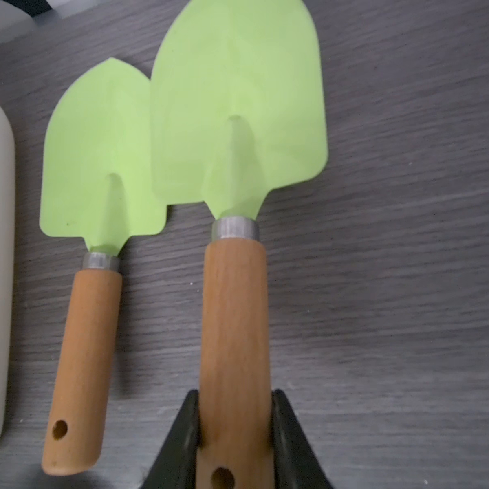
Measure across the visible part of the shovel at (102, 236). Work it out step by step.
Actual size ~ 18.3 cm
Edges: (102, 62), (102, 437)
Apparent size = 437 - 62 = 375 px
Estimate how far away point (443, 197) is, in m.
0.12
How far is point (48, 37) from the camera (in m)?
0.18
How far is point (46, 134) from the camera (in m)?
0.16
